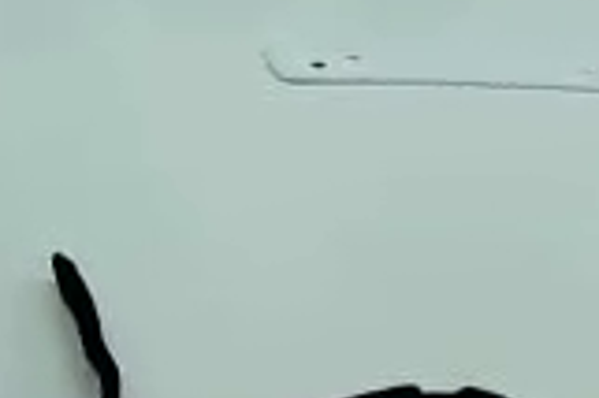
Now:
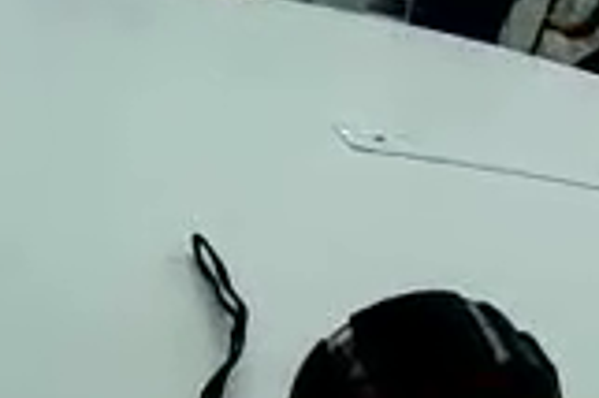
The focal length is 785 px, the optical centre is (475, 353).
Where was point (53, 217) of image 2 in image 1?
out of view
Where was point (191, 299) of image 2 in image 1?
[56, 353]
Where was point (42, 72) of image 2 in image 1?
out of view
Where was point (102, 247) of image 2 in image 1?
out of view
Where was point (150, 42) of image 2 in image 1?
out of view
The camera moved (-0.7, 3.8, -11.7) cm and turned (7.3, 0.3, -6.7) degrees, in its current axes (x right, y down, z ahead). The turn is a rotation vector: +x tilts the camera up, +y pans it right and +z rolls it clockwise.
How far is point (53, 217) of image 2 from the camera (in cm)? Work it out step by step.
Match in image 1: out of view, so can't triangulate
Depth ~ 36.1 cm
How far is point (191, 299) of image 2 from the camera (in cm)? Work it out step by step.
Match in image 1: (56, 353)
Lens distortion: too large to triangulate
Depth ~ 34.5 cm
